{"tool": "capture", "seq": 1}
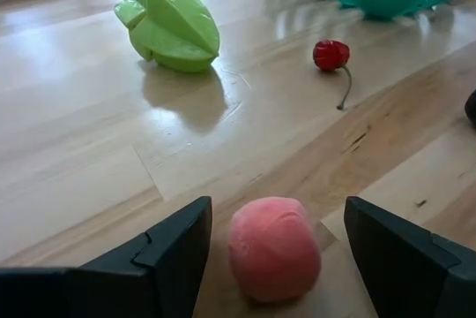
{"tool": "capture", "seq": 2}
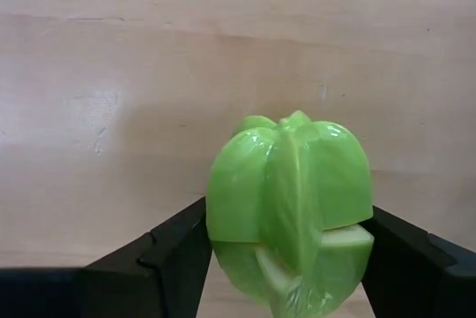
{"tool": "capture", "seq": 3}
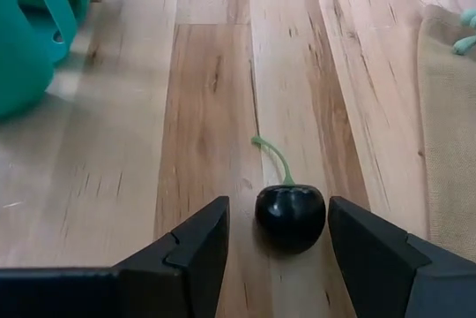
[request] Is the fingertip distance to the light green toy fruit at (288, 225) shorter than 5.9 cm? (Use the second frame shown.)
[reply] Yes.
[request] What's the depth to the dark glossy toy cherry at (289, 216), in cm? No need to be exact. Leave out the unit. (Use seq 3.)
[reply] 10
